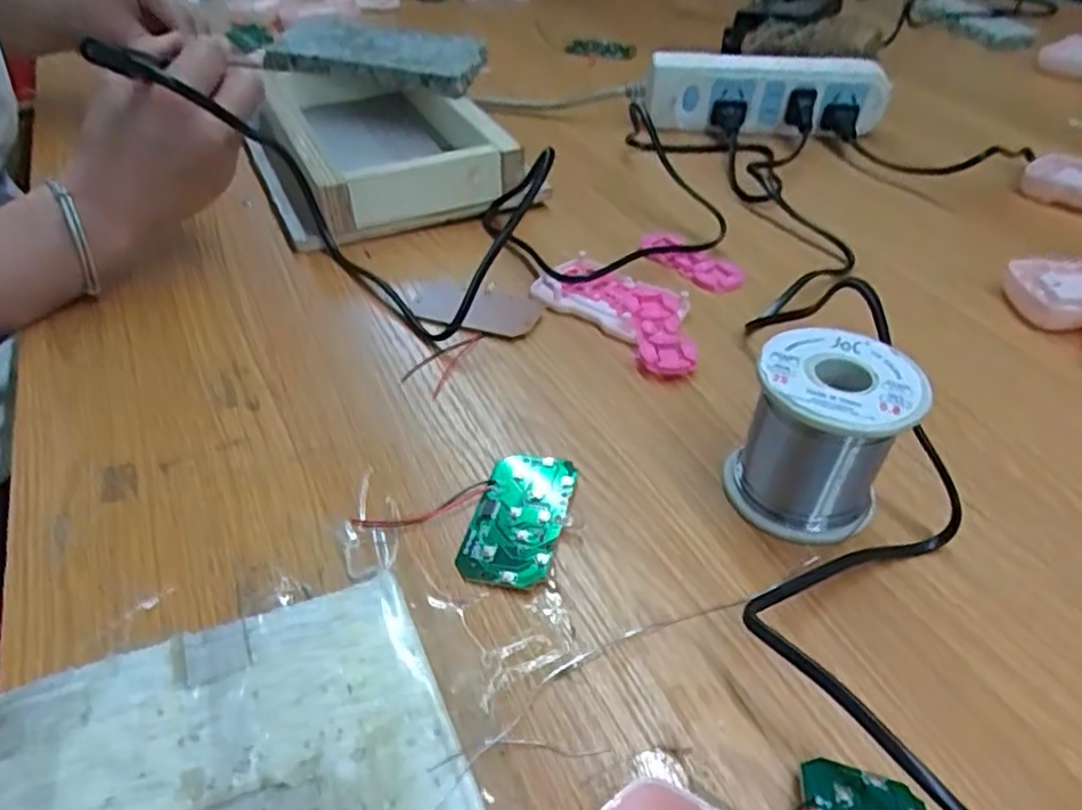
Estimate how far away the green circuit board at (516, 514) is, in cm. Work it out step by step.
Edges: (538, 456), (495, 587)
Real size ~ 5.8 cm
Apparent size = sqrt((538 - 495)**2 + (587 - 456)**2) = 138 px
Focal length ~ 730 px
Depth = focal length * real size / apparent size = 730 * 5.8 / 138 = 30.7 cm
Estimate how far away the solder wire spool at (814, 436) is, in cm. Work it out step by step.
Edges: (858, 334), (795, 542)
Real size ~ 9.0 cm
Apparent size = sqrt((858 - 795)**2 + (542 - 334)**2) = 217 px
Depth = focal length * real size / apparent size = 730 * 9.0 / 217 = 30.3 cm
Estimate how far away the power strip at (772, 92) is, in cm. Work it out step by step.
Edges: (645, 91), (889, 100)
Real size ~ 20.2 cm
Apparent size = sqrt((889 - 645)**2 + (100 - 91)**2) = 244 px
Depth = focal length * real size / apparent size = 730 * 20.2 / 244 = 60.4 cm
